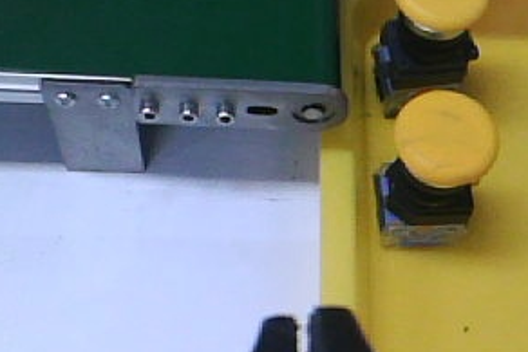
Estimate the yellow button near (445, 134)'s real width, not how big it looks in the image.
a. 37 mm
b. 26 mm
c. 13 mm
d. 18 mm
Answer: a. 37 mm
